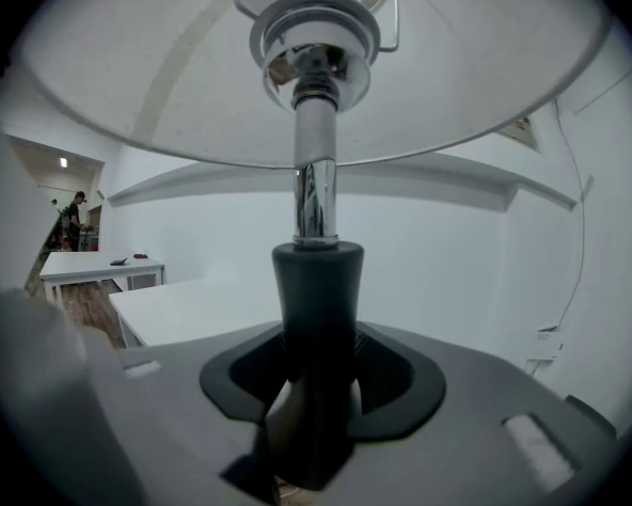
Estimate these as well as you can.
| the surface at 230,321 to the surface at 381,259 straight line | 64.4 centimeters |
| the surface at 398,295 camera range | 65.0 centimeters |
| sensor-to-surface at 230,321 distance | 51.8 centimeters |
